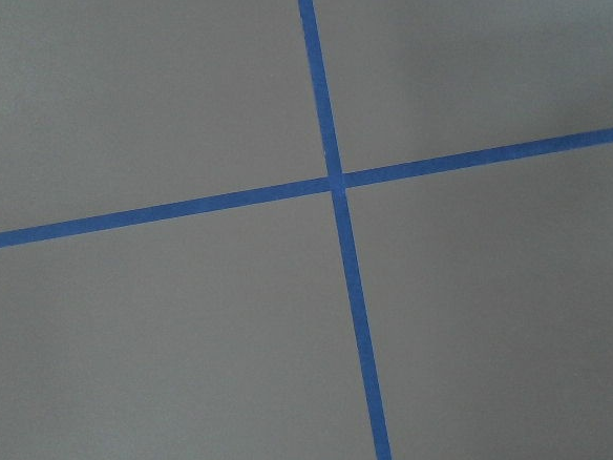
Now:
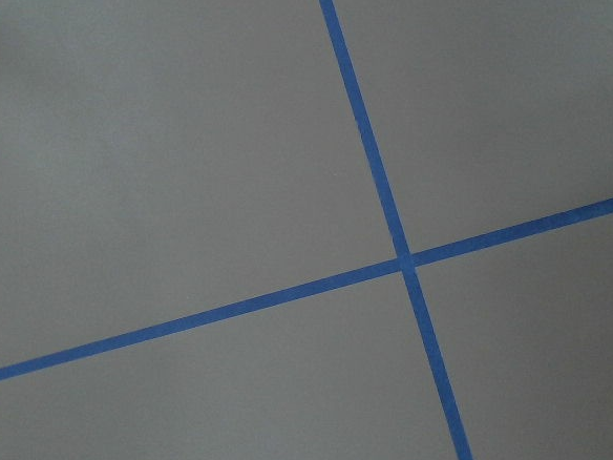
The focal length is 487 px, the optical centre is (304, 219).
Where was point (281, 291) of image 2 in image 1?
[195, 200]
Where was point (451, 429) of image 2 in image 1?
[362, 361]
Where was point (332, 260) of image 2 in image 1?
[256, 172]
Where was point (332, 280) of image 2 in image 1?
[253, 194]
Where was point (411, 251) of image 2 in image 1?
[344, 171]
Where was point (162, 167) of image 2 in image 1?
[66, 41]
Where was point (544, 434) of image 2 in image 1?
[454, 371]
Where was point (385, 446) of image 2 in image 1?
[291, 376]
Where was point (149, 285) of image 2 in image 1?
[36, 178]
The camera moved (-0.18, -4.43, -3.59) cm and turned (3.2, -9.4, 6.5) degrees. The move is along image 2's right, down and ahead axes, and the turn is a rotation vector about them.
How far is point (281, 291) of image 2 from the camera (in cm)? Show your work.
Match in image 1: (195, 200)
Lens distortion: small
Without the rotation = (195, 200) rotated by (-3.2, 9.4, -6.5) degrees = (277, 235)
Shift in y = 235 - 291 = -56 px
Pixels from centre = 235 - 219 = 16 px
Depth = (focal length × move down - pixels from centre × move ahead) / shift = (487 × (-4.43) - 16 × (-3.59)) / (-56) = (-2157.41 - (-57.44)) / (-56) = -2099.97 / (-56) = 37.5 cm
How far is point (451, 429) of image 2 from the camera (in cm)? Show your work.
Match in image 1: (362, 361)
Lens distortion: small
Without the rotation = (362, 361) rotated by (-3.2, 9.4, -6.5) degrees = (466, 384)
Shift in y = 384 - 429 = -45 px
Pixels from centre = 384 - 219 = 165 px
Depth = (focal length × move down - pixels from centre × move ahead) / shift = (487 × (-4.43) - 165 × (-3.59)) / (-45) = (-2157.41 - (-592.35)) / (-45) = -1565.06 / (-45) = 34.8 cm
